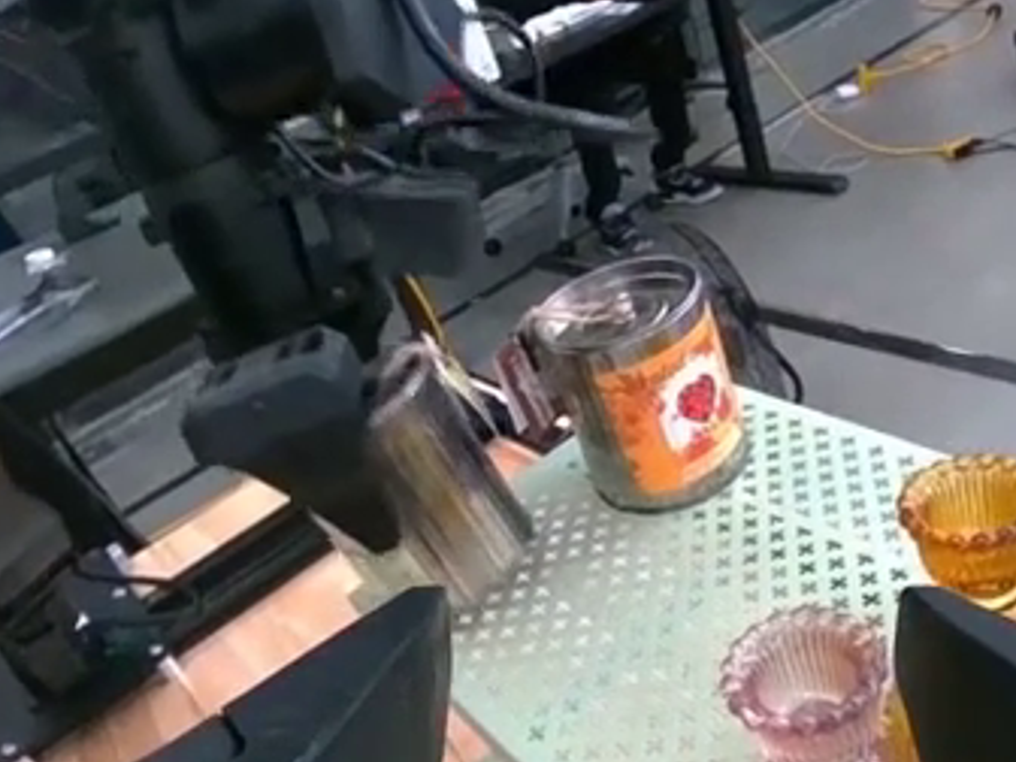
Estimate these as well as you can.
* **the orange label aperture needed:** 55mm
